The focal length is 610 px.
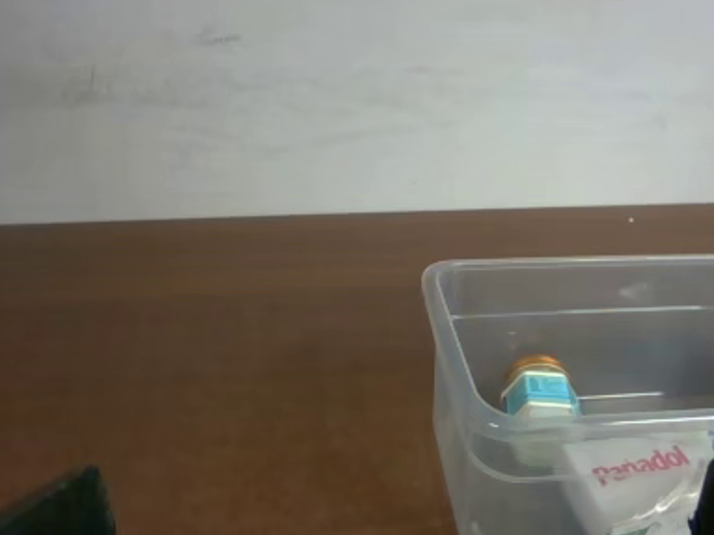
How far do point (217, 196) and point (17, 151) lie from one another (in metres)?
0.178

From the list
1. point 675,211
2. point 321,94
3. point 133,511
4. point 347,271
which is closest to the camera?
point 133,511

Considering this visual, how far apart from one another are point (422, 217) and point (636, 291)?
32.8cm

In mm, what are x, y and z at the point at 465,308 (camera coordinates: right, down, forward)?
(58, 22, 318)

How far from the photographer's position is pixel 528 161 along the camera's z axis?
2.093 ft

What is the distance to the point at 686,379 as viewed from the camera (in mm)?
358

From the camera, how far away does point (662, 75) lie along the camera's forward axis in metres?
0.611

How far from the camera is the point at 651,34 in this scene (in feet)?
1.938

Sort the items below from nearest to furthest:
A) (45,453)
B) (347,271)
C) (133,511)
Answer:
(133,511), (45,453), (347,271)

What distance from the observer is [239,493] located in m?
0.313

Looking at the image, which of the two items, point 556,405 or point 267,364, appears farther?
point 267,364

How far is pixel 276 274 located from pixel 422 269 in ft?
0.411

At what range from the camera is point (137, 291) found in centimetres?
49.7

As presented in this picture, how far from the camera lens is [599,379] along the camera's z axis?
1.153 feet

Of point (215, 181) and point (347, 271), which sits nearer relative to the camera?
point (347, 271)

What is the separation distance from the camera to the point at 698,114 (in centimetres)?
63.5

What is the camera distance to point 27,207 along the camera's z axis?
603mm

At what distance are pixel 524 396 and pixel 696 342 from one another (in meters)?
0.120

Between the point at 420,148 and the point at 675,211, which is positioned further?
the point at 675,211

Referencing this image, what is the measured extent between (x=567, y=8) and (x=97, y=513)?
1.993 feet

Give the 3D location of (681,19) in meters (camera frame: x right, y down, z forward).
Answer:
(0.327, -0.251, 0.586)

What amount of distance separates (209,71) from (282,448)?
368mm

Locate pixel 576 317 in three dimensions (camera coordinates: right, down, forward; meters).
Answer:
(0.123, 0.028, 0.329)
